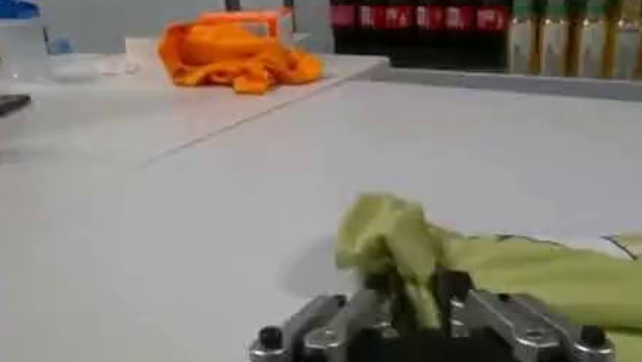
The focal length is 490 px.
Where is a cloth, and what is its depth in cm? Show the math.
Position in the image: (210, 52)
Endpoints: (158, 47), (321, 67)
Size in pixels = √((321 − 158)² + (67 − 47)²) = 164 px
Physical size ≈ 23.9 cm
Depth = focal length × physical size / size in pixels = 490 × 23.9 / 164 = 71.4 cm
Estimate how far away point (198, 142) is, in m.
0.44
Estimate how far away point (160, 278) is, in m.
0.23
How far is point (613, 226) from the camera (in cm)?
28.4
